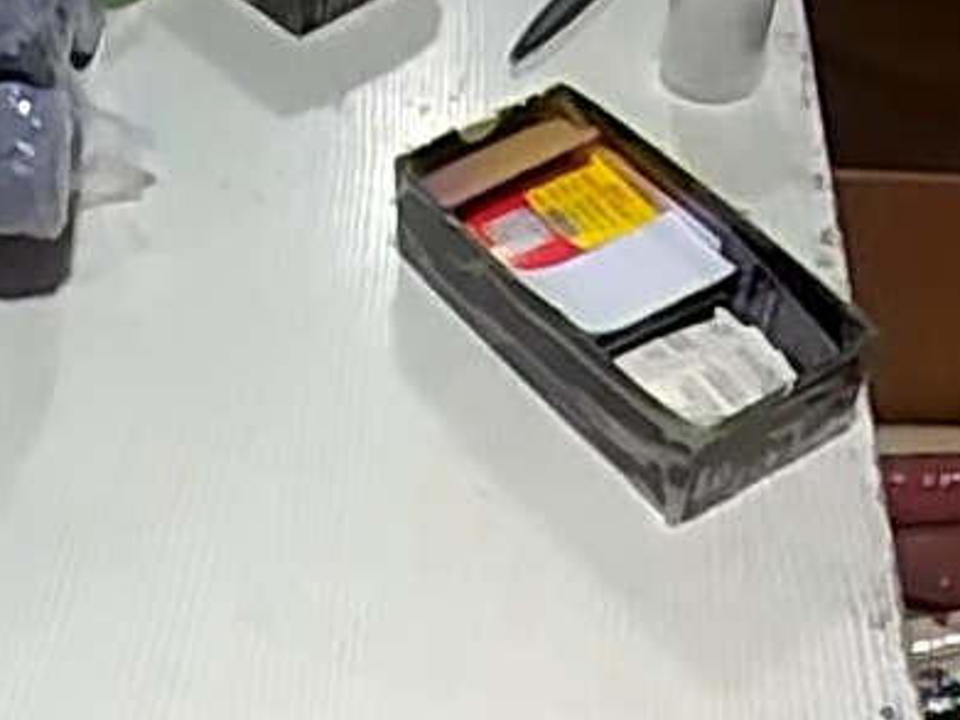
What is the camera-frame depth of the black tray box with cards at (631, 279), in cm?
68.5
